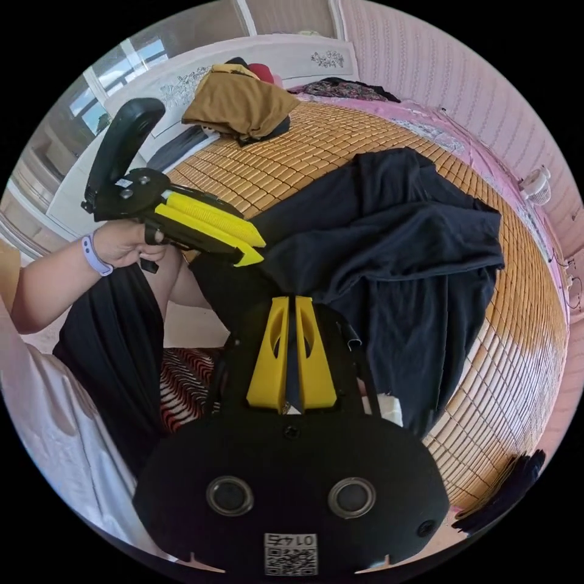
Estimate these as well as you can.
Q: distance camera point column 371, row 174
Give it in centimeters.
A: Roughly 23.5 centimeters.
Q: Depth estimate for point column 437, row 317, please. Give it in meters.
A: Roughly 0.163 meters.
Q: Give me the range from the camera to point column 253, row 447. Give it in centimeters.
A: Roughly 3.9 centimeters.
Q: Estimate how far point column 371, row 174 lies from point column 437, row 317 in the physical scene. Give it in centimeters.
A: Roughly 25.2 centimeters.
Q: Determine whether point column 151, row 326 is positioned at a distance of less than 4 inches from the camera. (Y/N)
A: N.
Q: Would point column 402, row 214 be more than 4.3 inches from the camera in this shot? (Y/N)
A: Y.
